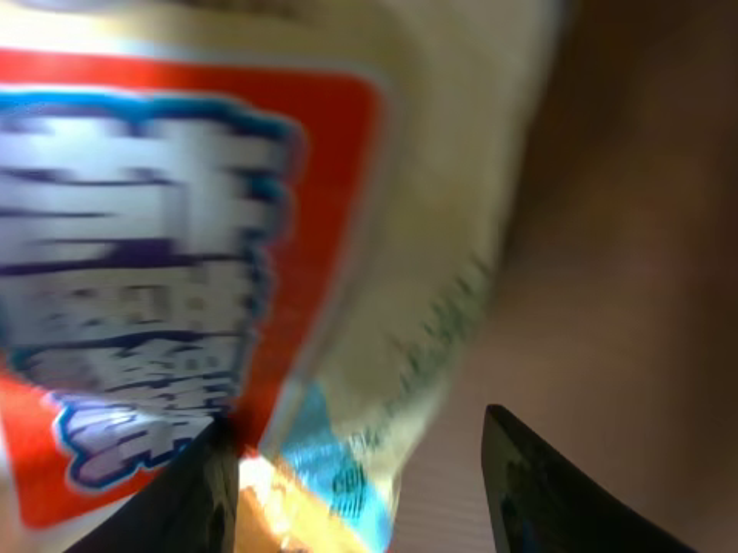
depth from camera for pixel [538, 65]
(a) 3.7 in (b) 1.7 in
a
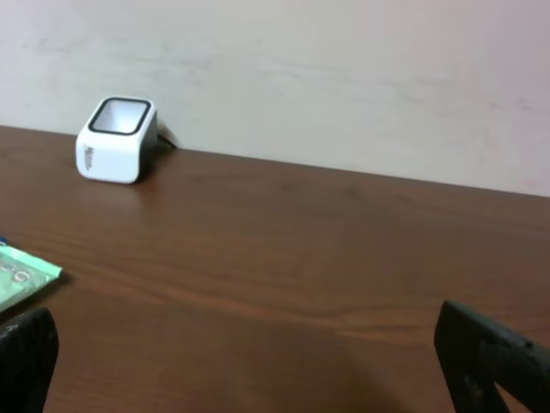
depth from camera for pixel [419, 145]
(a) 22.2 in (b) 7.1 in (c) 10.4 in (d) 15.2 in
a
